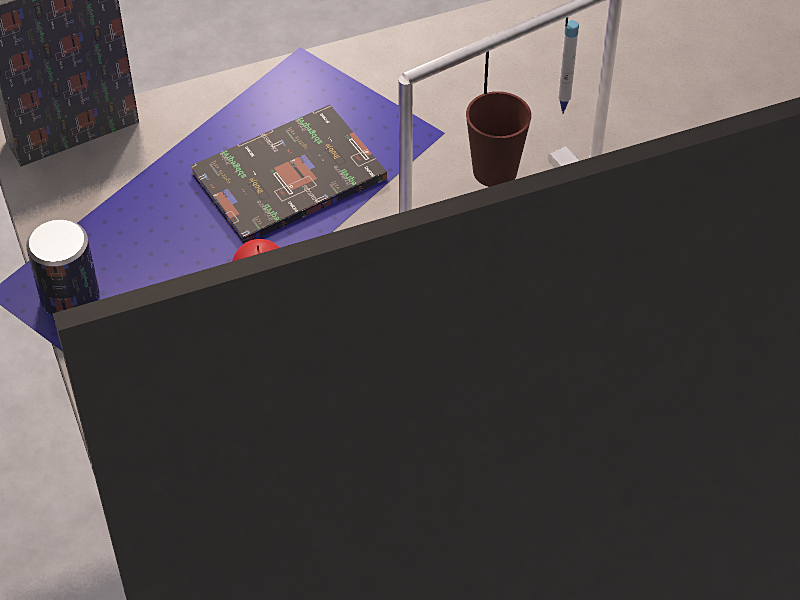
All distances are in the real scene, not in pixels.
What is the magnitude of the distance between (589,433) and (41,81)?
0.850 meters

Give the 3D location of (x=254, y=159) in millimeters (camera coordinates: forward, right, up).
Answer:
(2277, -194, 187)

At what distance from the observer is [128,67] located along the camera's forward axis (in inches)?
88.95

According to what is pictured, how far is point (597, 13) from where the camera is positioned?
2479 millimetres

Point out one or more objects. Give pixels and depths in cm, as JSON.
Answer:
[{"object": "can", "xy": [62, 265], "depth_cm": 204.4}, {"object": "marker", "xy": [568, 63], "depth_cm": 201.9}]

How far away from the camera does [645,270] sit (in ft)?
5.622

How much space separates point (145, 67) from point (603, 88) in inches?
70.28

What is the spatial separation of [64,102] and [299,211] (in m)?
0.344

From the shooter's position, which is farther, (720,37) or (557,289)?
(720,37)

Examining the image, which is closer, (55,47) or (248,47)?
(55,47)

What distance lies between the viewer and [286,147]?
90.18 inches

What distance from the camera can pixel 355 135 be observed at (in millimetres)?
2304

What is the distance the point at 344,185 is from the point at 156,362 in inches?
29.82

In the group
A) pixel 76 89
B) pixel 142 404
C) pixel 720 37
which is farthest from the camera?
pixel 720 37

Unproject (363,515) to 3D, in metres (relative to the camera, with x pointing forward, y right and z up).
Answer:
(1.868, -0.040, -0.236)

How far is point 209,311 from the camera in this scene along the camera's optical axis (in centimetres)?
150.7

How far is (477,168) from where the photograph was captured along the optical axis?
2007mm

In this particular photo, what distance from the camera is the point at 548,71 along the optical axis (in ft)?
7.886
